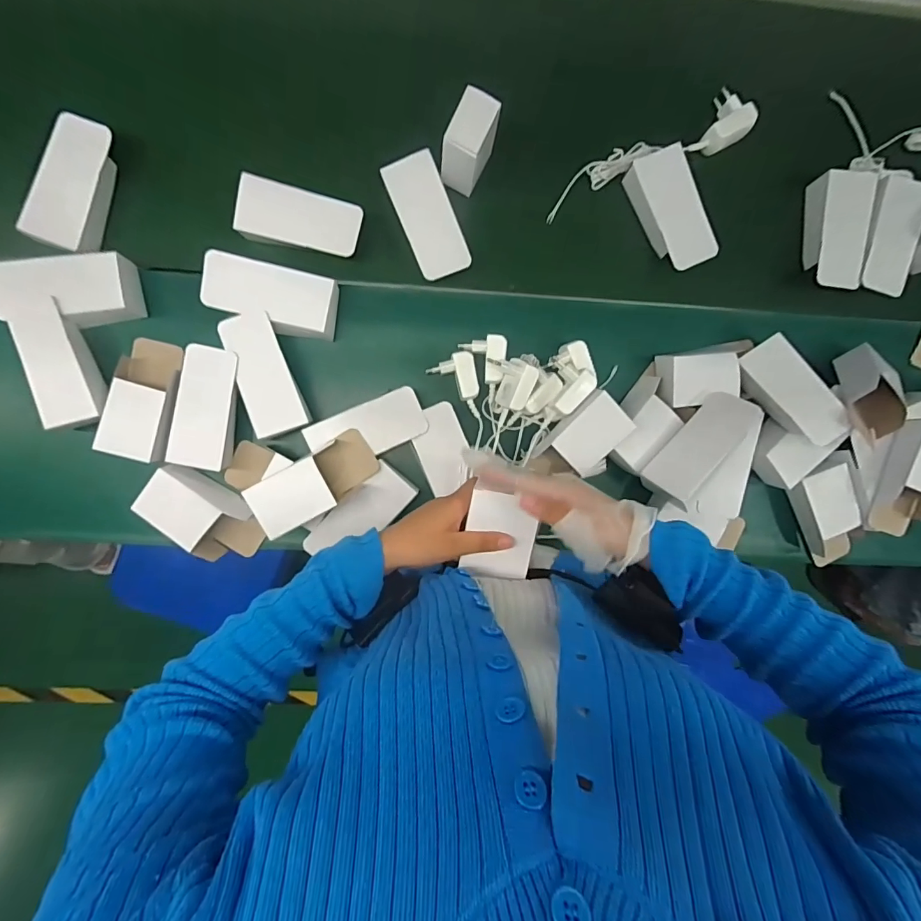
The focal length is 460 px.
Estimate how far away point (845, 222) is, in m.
0.59
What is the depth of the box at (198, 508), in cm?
57.4
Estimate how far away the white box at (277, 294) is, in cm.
55.9
